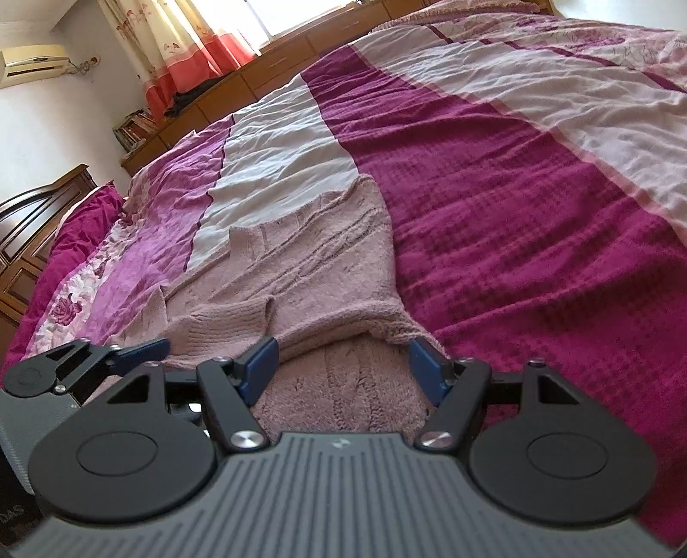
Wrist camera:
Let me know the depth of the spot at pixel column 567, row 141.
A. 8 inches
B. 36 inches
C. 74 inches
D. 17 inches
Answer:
A. 8 inches
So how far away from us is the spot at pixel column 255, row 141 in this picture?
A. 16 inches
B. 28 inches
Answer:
B. 28 inches
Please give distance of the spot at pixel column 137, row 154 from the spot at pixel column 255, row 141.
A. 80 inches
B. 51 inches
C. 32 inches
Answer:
A. 80 inches
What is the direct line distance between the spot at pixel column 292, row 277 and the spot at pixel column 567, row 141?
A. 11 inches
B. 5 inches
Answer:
A. 11 inches
